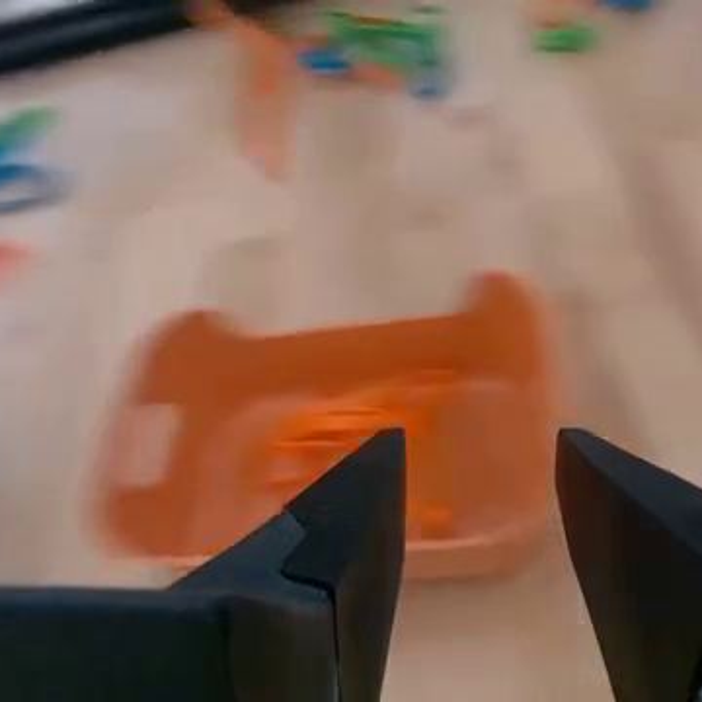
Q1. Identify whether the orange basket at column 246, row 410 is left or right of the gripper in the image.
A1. left

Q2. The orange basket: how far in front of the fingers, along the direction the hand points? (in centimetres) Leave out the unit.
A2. 15.3

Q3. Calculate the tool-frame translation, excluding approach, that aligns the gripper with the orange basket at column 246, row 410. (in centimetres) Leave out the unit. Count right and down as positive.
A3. (-8.9, 6.0)

